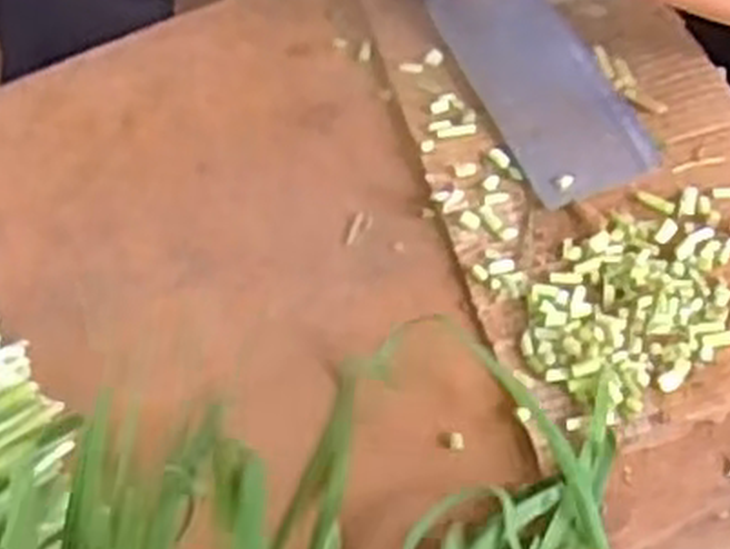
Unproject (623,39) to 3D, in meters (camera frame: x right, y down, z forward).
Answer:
(0.147, -0.134, 0.646)

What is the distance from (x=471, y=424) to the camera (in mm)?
503

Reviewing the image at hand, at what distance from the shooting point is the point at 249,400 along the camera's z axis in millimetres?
537

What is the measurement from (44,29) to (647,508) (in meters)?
0.47

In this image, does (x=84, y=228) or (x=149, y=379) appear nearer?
(x=149, y=379)

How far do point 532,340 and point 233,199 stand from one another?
193 mm

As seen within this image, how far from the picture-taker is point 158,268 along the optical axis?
0.60 m

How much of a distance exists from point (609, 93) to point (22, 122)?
341 mm

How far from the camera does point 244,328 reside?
56.3cm

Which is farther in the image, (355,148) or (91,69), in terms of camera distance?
(91,69)

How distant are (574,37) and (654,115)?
0.256 ft

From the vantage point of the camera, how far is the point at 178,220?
0.62m

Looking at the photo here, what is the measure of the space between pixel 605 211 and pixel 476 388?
0.12 m

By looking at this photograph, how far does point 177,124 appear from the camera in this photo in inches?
26.27

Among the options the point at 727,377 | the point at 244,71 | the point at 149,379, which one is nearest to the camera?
the point at 727,377

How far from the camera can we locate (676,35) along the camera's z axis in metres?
0.64

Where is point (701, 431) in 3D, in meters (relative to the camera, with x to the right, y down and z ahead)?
(0.147, 0.068, 0.484)

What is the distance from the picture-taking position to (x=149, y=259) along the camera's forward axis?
0.60 metres

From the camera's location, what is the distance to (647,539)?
18.02 inches

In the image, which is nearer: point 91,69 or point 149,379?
point 149,379

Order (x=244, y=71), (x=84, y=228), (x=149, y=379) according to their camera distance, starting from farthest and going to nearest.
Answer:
(x=244, y=71) → (x=84, y=228) → (x=149, y=379)

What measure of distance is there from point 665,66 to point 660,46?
0.02 metres

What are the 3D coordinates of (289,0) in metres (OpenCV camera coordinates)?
(-0.046, -0.170, 0.726)
